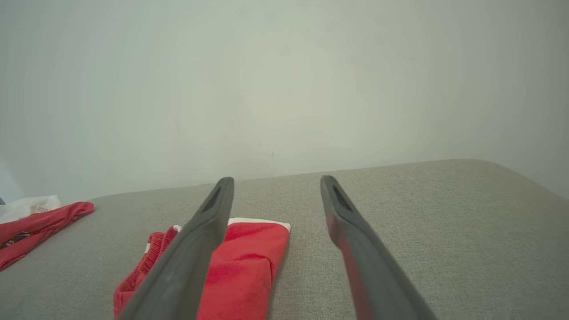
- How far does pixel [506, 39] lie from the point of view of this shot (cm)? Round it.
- I'd estimate 45 cm.
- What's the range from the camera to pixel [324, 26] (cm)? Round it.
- 50 cm, roughly.
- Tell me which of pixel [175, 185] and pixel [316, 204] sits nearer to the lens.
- I'd say pixel [316, 204].
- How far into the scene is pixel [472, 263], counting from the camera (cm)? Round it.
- Somewhere near 22 cm.
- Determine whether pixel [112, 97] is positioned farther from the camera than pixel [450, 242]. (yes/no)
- Yes.
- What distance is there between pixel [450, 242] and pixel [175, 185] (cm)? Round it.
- Best guess: 76 cm.
